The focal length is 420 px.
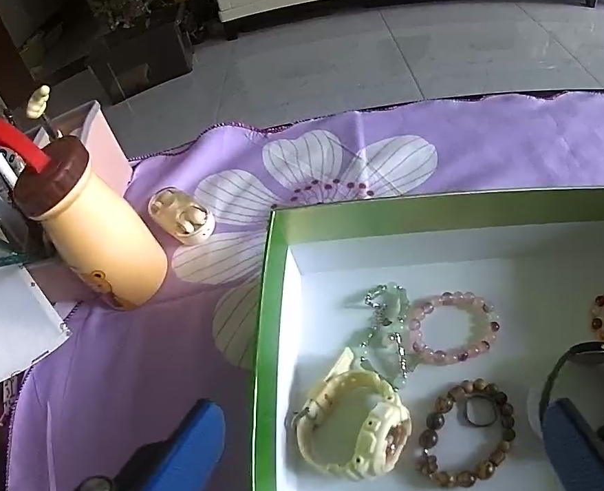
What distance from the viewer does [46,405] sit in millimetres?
295

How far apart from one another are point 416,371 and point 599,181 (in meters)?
0.243

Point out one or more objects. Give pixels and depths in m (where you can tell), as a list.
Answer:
- small earbud case (181,215): 0.361 m
- pink bead bracelet (455,327)
- black band (596,385)
- pale green chain (386,330)
- brown cap (54,176): 0.237 m
- white floor (520,282): 0.264 m

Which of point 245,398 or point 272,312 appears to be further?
point 245,398

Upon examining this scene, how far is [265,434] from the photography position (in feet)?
0.634

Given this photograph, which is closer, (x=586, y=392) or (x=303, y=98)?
(x=586, y=392)

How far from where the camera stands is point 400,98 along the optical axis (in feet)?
3.727

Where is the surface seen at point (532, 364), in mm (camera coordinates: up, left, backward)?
(-74, -143, -229)

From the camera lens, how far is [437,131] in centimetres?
37.9

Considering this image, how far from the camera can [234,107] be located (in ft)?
4.223

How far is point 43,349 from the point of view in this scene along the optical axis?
0.283 metres

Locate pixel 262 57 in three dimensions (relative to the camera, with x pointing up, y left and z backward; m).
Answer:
(0.690, 0.168, -1.453)

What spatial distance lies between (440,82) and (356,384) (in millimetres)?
1150

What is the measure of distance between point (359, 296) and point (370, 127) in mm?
187

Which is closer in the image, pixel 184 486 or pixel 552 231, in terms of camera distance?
pixel 184 486

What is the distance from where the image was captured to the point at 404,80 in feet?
3.908

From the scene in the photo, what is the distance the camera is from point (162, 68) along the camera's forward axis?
146.3 centimetres

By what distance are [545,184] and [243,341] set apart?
0.905ft
